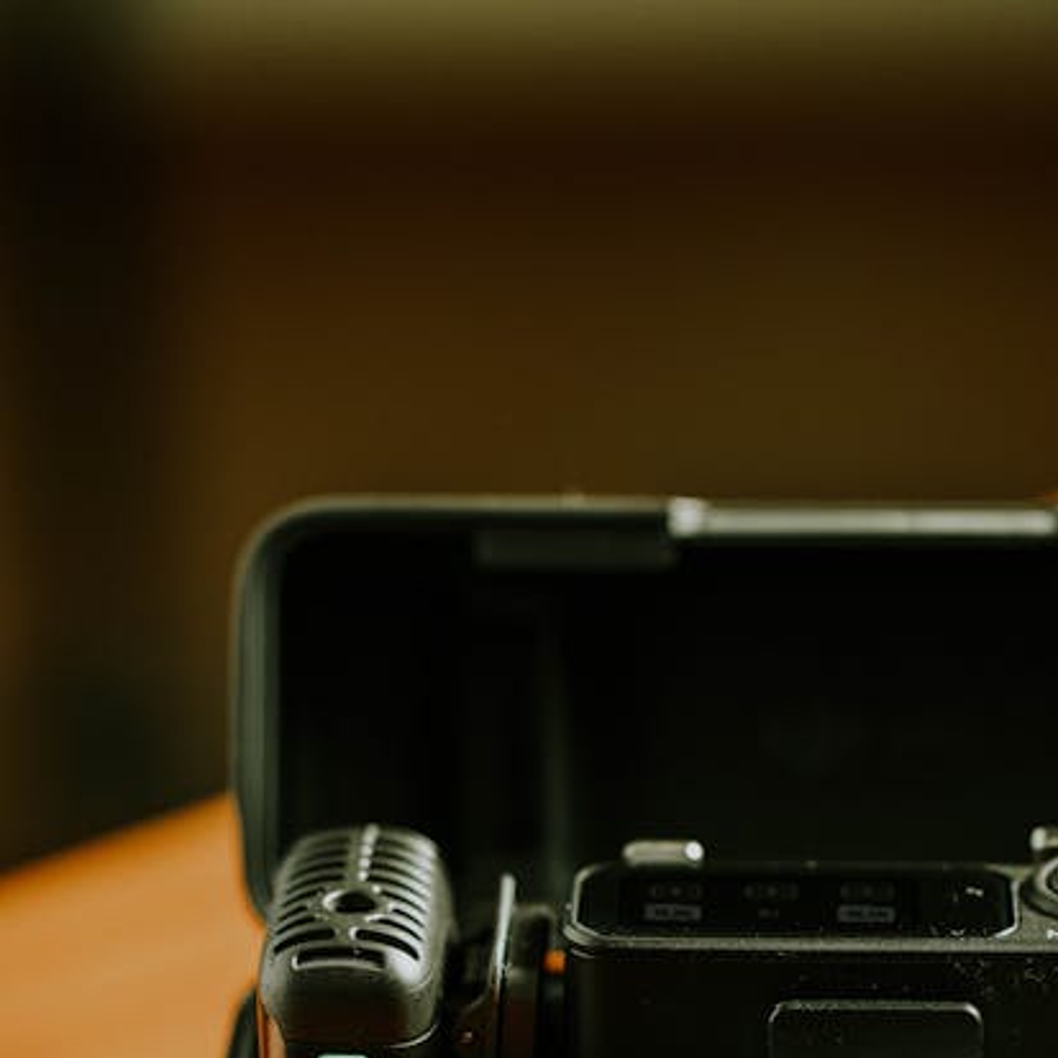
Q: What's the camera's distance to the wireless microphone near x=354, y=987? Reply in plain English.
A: The camera is 34.7 cm from the wireless microphone near x=354, y=987.
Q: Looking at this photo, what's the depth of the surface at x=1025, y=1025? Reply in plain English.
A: Around 35.1 cm.
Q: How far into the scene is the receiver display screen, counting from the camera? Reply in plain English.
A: Looks like 35.7 cm.
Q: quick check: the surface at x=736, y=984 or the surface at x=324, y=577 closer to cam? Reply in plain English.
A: The surface at x=736, y=984 is nearer the lens.
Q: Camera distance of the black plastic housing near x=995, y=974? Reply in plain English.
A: Depth: 35.0 cm.
